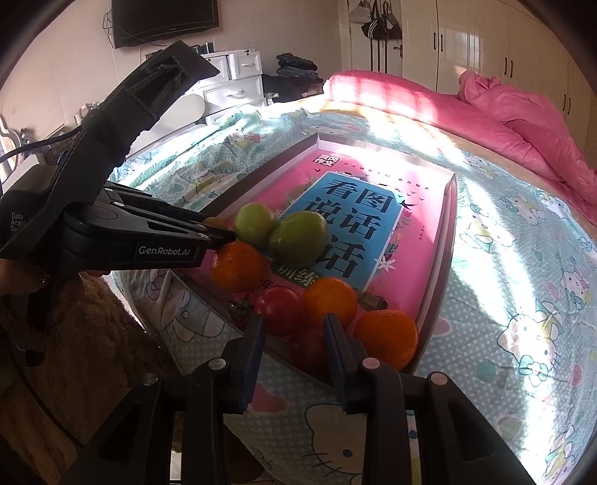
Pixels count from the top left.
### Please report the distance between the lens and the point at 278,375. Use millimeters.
Approx. 147 mm.

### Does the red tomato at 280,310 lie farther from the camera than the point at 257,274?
Nope.

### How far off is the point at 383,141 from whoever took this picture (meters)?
Approx. 0.393 m.

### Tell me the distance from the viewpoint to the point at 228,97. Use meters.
Approx. 1.114 m.

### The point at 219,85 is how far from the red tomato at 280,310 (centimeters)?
Approx. 148.0 cm.

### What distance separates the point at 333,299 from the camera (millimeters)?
Approx. 142 mm.

